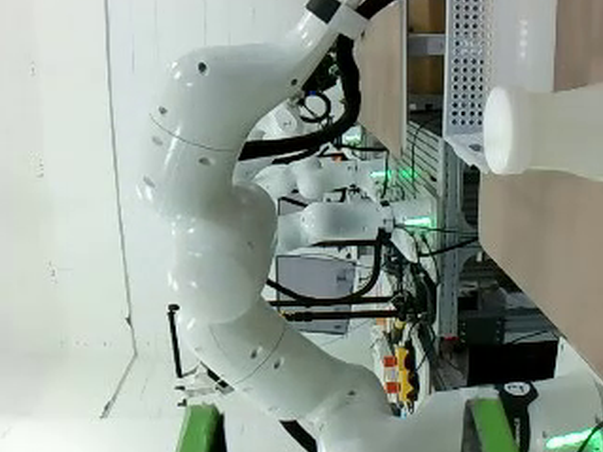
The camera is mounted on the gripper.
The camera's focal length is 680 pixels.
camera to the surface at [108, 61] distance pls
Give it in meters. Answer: 3.938 meters
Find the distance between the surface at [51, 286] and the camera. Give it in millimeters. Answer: 4233 millimeters
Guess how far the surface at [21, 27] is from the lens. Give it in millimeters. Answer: 3799 millimeters
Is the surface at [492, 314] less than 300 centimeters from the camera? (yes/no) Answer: Yes
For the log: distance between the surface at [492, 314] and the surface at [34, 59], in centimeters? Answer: 312.8 centimeters
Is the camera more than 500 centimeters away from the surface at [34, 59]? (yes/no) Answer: No
